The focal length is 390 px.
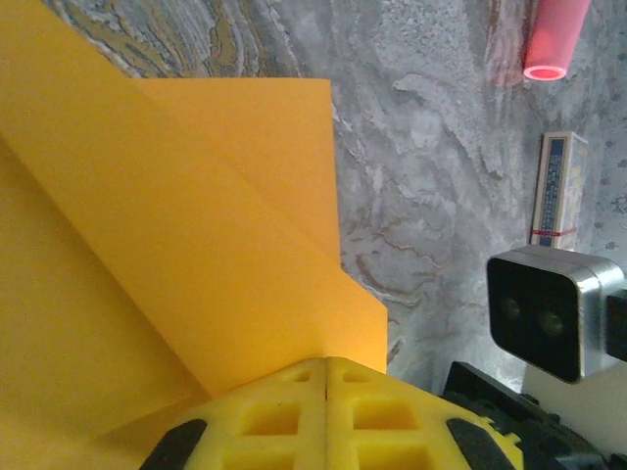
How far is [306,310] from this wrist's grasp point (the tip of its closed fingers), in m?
0.02

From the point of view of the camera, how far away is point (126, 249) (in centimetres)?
6.2

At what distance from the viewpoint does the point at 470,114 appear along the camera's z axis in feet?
0.59

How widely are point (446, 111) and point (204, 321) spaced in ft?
0.45

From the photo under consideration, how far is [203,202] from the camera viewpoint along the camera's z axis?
66 millimetres

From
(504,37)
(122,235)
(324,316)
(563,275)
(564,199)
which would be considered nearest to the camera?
(122,235)

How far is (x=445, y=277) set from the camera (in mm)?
181

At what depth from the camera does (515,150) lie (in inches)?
9.13

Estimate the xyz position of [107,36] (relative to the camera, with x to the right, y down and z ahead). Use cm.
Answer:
(-3.7, -3.5, 6.7)

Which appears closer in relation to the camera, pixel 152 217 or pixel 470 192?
pixel 152 217

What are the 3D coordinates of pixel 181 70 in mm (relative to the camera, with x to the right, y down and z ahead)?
(-28, -33, 78)

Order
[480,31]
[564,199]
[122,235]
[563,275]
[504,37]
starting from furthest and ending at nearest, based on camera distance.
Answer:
[564,199], [504,37], [480,31], [563,275], [122,235]

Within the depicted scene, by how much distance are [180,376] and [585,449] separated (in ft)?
0.46

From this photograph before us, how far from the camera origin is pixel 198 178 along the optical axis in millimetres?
65

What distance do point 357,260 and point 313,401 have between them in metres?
0.07

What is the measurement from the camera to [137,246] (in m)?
0.06

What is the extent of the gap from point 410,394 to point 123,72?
7.9 centimetres

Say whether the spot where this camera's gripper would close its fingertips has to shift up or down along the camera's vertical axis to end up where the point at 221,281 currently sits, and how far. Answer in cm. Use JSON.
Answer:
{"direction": "up", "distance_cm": 2.7}

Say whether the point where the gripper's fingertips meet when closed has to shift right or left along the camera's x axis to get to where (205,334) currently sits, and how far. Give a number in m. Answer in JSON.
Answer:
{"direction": "left", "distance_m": 0.022}

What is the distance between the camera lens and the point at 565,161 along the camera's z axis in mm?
259

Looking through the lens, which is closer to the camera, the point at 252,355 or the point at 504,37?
the point at 252,355

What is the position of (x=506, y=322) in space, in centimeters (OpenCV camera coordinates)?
(7.7, 3.6, 15.7)

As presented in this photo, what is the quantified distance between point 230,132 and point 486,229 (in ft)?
0.56

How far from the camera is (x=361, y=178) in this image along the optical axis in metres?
0.12

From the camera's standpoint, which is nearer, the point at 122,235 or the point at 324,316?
the point at 122,235

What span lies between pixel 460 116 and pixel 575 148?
0.15 meters

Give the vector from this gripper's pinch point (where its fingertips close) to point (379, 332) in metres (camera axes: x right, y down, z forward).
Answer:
(0.017, -0.007, 0.019)
